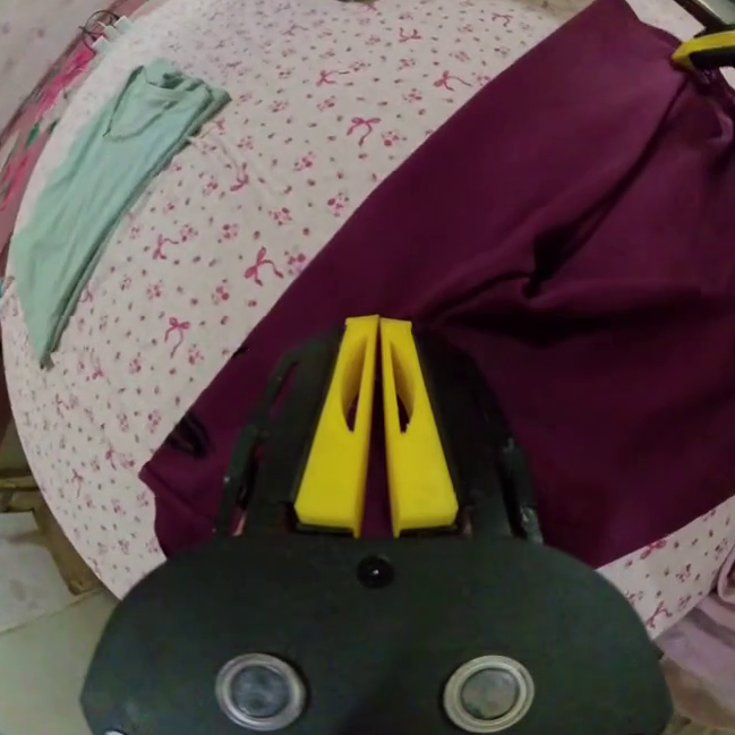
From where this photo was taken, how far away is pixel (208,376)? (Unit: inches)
The camera is 8.1 in from pixel (208,376).
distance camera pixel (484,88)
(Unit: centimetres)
Around 16.2 cm.
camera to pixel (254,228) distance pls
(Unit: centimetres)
20.4 cm, roughly.
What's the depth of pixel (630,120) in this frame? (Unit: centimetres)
12.8 cm or so.
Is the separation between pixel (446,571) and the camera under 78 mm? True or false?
True
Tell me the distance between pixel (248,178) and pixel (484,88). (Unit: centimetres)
approx 19.1 cm
